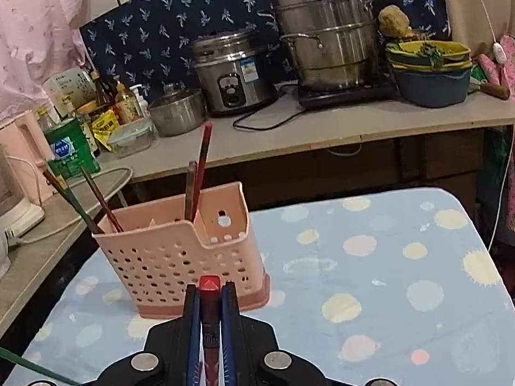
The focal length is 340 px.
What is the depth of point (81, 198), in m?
0.77
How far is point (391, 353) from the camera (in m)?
0.29
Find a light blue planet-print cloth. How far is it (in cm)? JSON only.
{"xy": [387, 285], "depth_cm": 36.3}
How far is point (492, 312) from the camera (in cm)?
26.4
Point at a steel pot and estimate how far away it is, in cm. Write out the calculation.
Location: (177, 112)
Edges: (151, 119), (205, 105)
Apparent span = sqrt((205 - 151)^2 + (119 - 105)^2) = 56 px
Actual span ≈ 17.9 cm
Distance = focal length * actual span / apparent span = 340 * 17.9 / 56 = 108.7 cm
